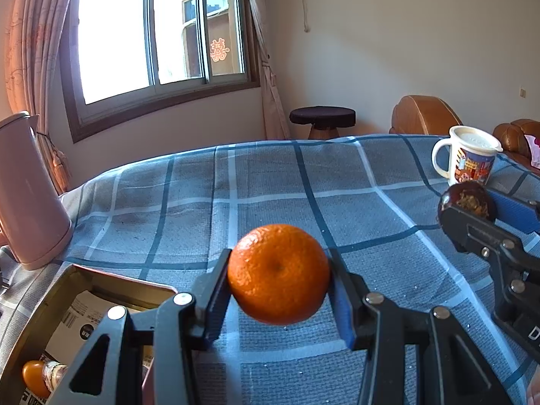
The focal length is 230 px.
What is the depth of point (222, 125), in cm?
174.4
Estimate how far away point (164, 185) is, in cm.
32.2
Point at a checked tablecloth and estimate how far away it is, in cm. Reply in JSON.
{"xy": [270, 178], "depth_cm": 32.8}
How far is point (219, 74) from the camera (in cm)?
176.4
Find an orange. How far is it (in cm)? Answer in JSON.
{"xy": [279, 273], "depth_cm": 8.7}
